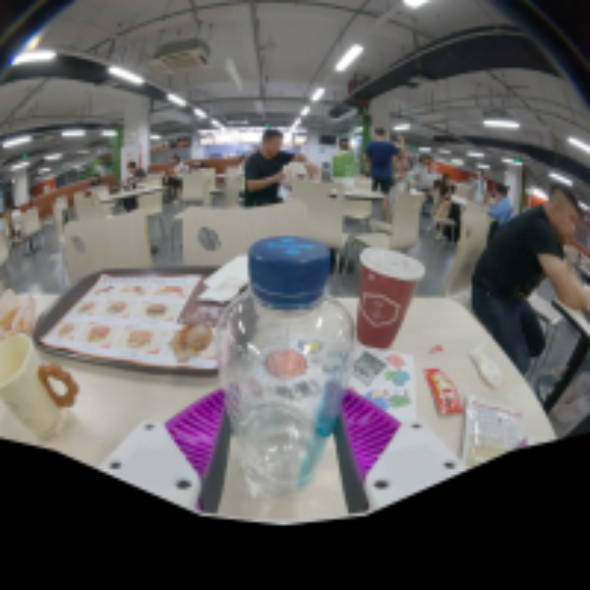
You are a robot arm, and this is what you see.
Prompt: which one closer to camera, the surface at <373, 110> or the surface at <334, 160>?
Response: the surface at <334, 160>

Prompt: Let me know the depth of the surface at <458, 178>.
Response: ~604 centimeters

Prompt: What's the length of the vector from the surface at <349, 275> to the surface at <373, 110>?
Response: ~540 centimeters

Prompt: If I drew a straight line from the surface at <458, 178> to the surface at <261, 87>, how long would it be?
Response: ~615 centimeters

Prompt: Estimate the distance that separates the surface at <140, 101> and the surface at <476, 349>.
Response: ~776 centimeters

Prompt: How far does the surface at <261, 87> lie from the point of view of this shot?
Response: ~464 centimeters

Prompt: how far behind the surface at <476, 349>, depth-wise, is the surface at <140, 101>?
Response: ~390 centimeters

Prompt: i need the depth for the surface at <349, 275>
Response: ~234 centimeters

